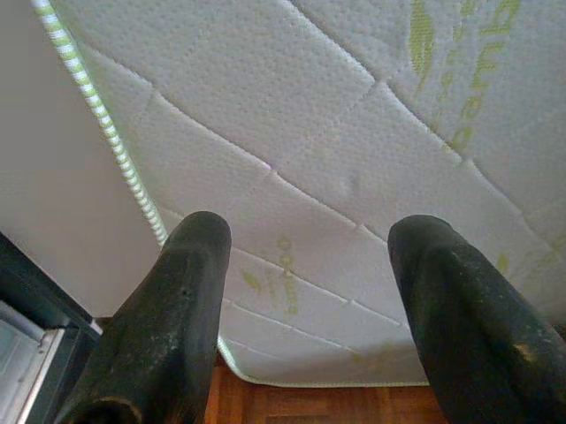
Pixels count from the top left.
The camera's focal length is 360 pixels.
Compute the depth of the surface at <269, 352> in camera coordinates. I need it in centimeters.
Somewhere near 59.7 cm.
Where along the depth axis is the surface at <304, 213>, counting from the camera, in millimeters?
Maybe 327 mm.
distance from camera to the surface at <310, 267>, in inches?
Approximately 15.6 in.
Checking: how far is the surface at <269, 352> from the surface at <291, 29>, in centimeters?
52.0 cm or so.
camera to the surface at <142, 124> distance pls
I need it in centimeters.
Maybe 25.4 cm.
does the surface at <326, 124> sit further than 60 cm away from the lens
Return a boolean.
False
